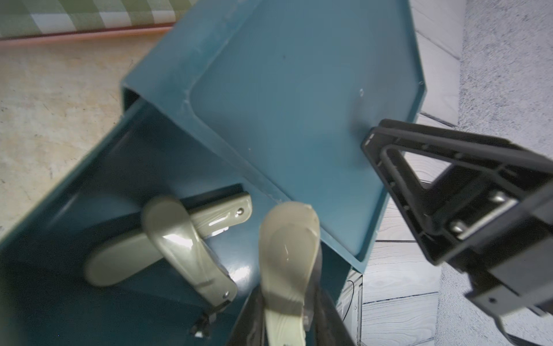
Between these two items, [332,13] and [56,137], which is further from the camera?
[56,137]

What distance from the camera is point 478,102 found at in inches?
15.52

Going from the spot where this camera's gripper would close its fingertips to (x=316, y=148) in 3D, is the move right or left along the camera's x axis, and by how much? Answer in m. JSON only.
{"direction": "right", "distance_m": 0.019}

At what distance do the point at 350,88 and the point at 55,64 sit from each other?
27.5 centimetres

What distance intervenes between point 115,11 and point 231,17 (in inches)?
8.82

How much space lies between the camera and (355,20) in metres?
0.12

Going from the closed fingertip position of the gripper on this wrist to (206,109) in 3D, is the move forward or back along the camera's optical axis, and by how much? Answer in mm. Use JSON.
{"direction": "back", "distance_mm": 26}

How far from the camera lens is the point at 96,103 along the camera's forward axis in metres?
0.21

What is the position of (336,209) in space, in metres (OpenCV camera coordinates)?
(0.036, 0.017, 0.128)

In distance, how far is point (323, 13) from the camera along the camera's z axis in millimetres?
101

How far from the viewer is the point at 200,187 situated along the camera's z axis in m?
0.14

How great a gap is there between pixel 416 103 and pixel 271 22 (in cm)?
17.9

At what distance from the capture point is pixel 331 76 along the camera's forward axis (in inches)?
4.38

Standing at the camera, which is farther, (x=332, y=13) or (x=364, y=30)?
(x=364, y=30)

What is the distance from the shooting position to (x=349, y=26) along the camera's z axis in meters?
0.12

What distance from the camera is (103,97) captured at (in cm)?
21.1

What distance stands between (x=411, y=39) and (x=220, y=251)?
0.23 m

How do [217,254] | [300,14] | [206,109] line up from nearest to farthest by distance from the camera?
[206,109]
[300,14]
[217,254]

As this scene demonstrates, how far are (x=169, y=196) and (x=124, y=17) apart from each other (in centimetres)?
21.6

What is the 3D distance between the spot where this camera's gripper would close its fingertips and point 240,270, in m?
0.08

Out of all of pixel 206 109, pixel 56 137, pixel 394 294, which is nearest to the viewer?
pixel 206 109

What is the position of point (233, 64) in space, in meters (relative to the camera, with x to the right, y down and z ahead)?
(-0.019, -0.042, 0.074)

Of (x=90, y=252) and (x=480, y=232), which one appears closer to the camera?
(x=480, y=232)

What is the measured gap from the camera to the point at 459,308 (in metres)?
0.46

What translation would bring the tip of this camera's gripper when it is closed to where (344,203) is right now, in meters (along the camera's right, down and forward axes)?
(0.043, -0.036, 0.039)

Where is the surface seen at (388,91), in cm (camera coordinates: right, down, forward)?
(8.6, -6.9, 15.7)

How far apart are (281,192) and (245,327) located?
0.169 ft
